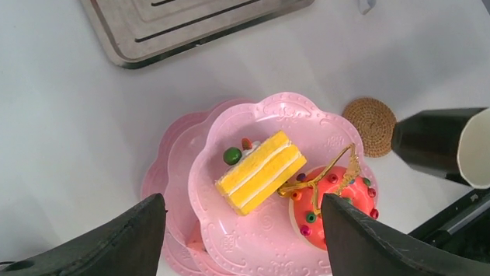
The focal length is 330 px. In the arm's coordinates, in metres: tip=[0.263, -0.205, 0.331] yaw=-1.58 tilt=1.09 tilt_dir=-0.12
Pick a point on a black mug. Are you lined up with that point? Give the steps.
Black mug: at (454, 143)
Spot straight below the gripper: (213, 211)
Error right in the image ≈ 0.245 m
Error up in the image ≈ 0.069 m
Image right, in the arm's axes = (cos(yaw), sin(yaw)) = (cos(-1.58), sin(-1.58)) = (-0.009, -1.000)
Image up, in the arm's axes = (-sin(yaw), cos(yaw)) = (1.000, -0.009)
Move = error right × image right + error up × image up = 0.245 × (-0.009, -1.000) + 0.069 × (1.000, -0.009) = (0.067, -0.246) m
Target = tip + move = (0.263, -0.205) + (0.067, -0.246) = (0.330, -0.451) m
Distance to move = √(0.067² + (-0.246)²) = 0.255 m
Lined up (within 0.02 m)? 0.255 ≥ 0.02, so no
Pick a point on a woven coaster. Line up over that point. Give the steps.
Woven coaster: at (367, 113)
Spot straight below the gripper: (213, 211)
Error right in the image ≈ 0.269 m
Error up in the image ≈ 0.165 m
Image right, in the arm's axes = (cos(yaw), sin(yaw)) = (cos(-1.58), sin(-1.58)) = (-0.009, -1.000)
Image up, in the arm's axes = (-sin(yaw), cos(yaw)) = (1.000, -0.009)
Move = error right × image right + error up × image up = 0.269 × (-0.009, -1.000) + 0.165 × (1.000, -0.009) = (0.163, -0.270) m
Target = tip + move = (0.263, -0.205) + (0.163, -0.270) = (0.426, -0.475) m
Distance to move = √(0.163² + (-0.270)²) = 0.315 m
Lined up already (within 0.02 m)? 0.315 ≥ 0.02, so no
